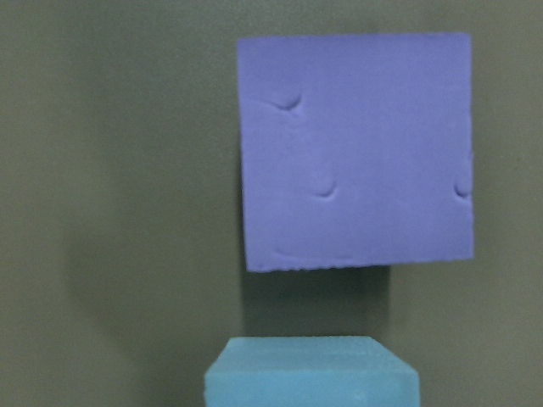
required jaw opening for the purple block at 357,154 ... 2.4in
